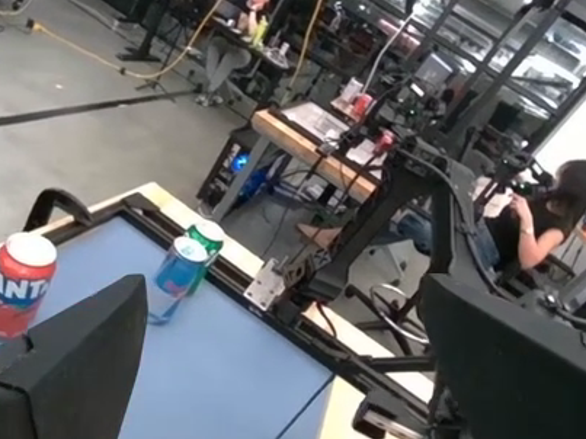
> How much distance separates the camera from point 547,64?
around 4.129 meters
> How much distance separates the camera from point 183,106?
around 3.868 meters
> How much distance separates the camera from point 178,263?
around 0.649 meters
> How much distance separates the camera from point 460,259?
around 0.551 meters
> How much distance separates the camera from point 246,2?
around 3.606 meters
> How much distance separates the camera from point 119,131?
around 2.879 meters
